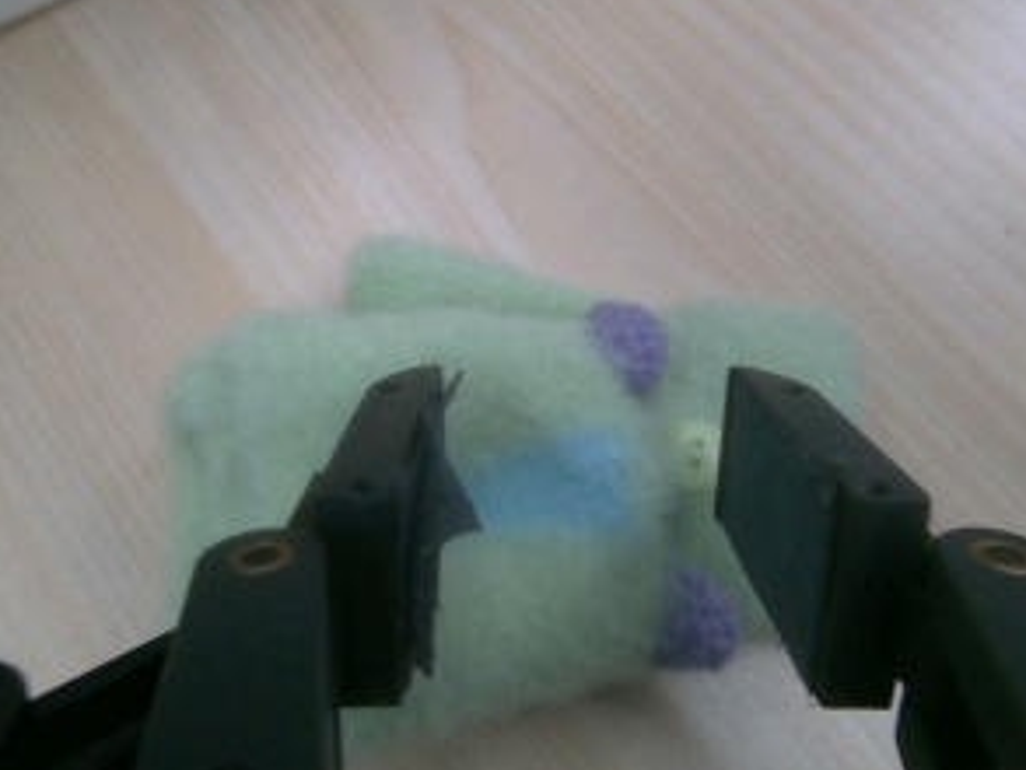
need width of the purple pom-pom at (625, 330) Answer: roughly 1.4 cm
What distance separates the plush from the camera? Answer: roughly 9.1 cm
Between the plush at (593, 593) and the purple pom-pom at (625, 330), what's the distance? Answer: roughly 3.8 cm
